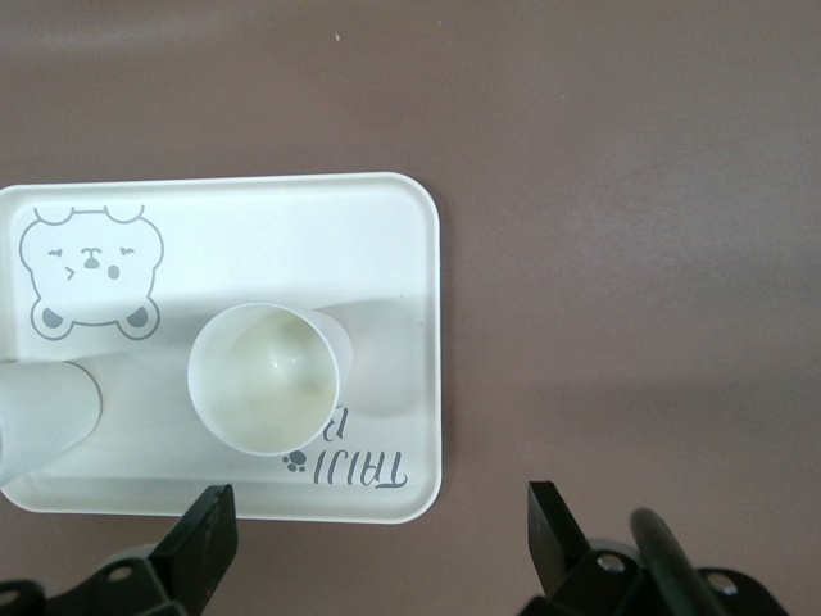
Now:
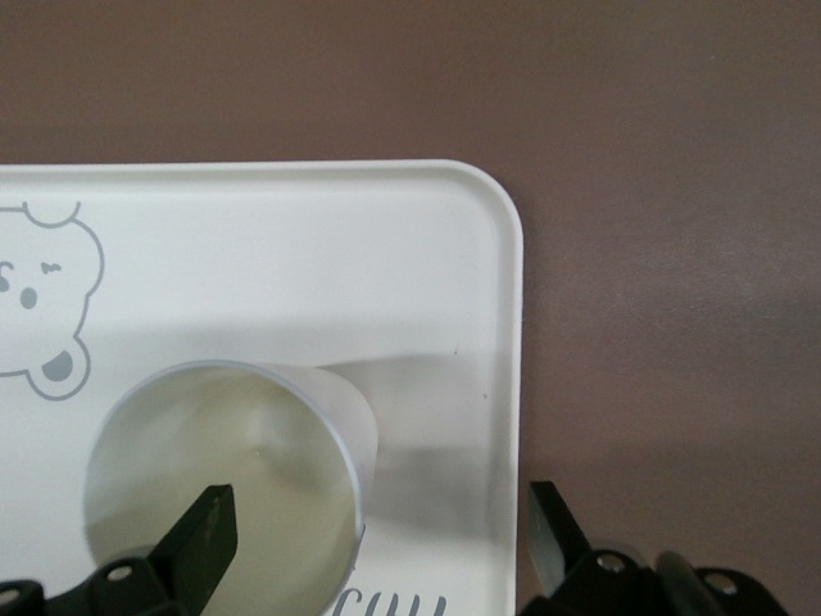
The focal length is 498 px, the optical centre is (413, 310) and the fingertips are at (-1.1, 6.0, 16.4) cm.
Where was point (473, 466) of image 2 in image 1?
[414, 369]
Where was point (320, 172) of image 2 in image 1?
[306, 183]
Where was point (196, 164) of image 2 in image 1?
[223, 179]
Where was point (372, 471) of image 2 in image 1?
[349, 375]
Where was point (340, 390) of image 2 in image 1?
[329, 324]
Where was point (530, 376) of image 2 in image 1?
[449, 310]
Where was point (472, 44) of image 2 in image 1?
[406, 89]
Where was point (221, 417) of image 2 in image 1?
[252, 342]
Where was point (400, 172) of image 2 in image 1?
[359, 181]
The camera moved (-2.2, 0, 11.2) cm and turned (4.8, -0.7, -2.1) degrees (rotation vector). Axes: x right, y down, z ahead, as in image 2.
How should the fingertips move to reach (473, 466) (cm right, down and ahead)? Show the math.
In image 1: (414, 369)
Lens distortion: small
Without the rotation = (414, 369) rotated by (-4.8, 0.7, 2.1) degrees = (417, 412)
Disparity in x = 417 - 473 = -56 px
Pixels from centre = 417 - 413 = 4 px
Depth = (focal length * move right - pixels from centre * move ahead) / disparity = (498 * (-2.2) - 4 * 11.2) / (-56) = (-1095.6 - 44.8) / (-56) = -1140.4 / (-56) = 20.4 cm
Right of the camera = (x - centre x) * depth / focal length = (473 - 413) * 20.4 / 498 = 2.5 cm
Down from the camera = (y - centre y) * depth / focal length = (466 - 310) * 20.4 / 498 = 6.4 cm
From the fingertips = (right, down, depth) - fingertips = (2.5, 6.4, 20.4) - (-1.1, 6.0, 16.4) = (3.6, 0.4, 4.0) cm
Between the fingers? no
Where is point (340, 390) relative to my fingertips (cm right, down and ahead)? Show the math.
In image 1: (329, 324)
Lens distortion: small, but the parallax is too slight for a reliable depth
Depth by eye ≈ 19.2 cm
Right of the camera = (x - centre x) * depth / focal length = (340 - 413) * 19.2 / 498 = -2.8 cm
Down from the camera = (y - centre y) * depth / focal length = (390 - 310) * 19.2 / 498 = 3.1 cm
From the fingertips = (right, down, depth) - fingertips = (-2.8, 3.1, 19.2) - (-1.1, 6.0, 16.4) = (-1.7, -2.9, 2.8) cm
Between the fingers? no
